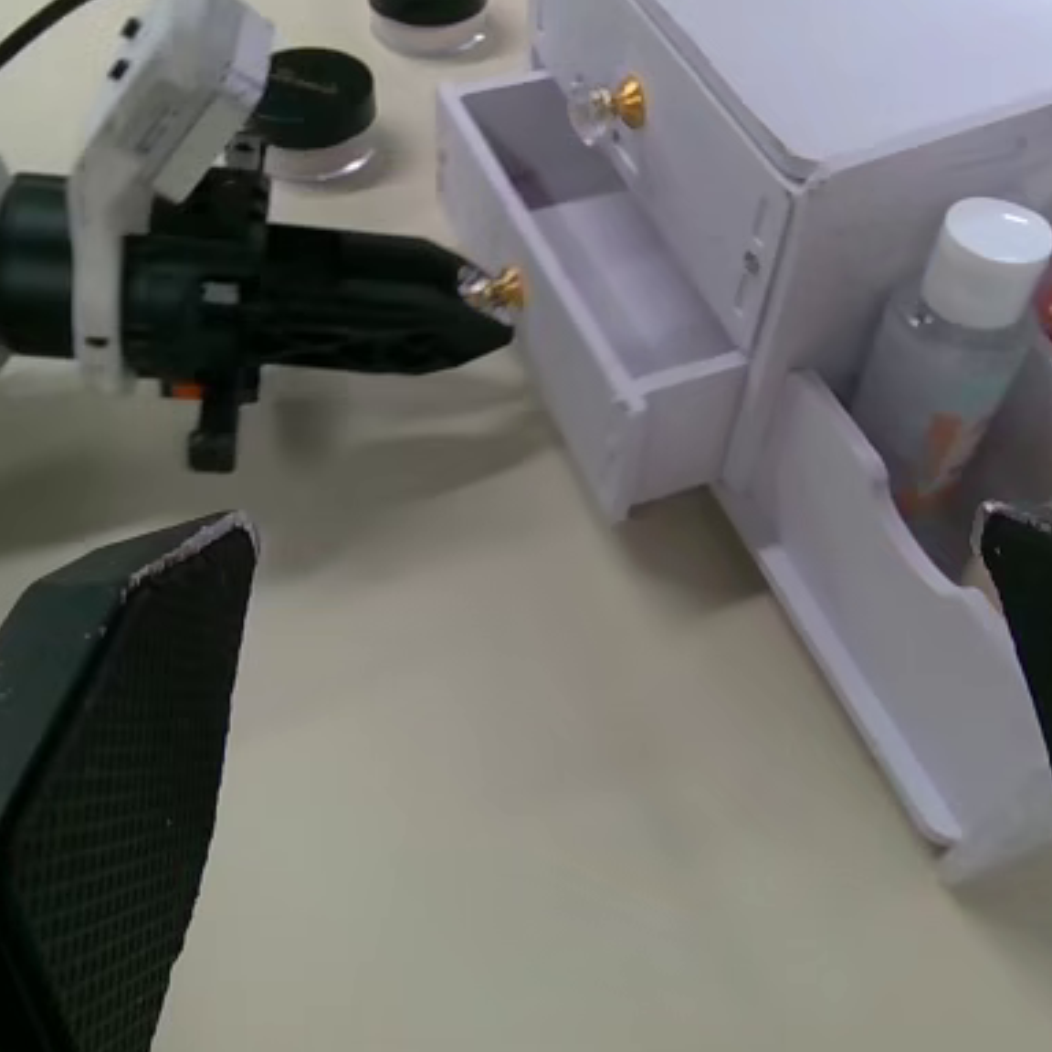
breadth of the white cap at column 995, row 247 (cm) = 2
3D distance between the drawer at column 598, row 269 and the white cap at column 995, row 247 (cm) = 14
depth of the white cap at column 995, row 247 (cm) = 22
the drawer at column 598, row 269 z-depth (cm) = 34
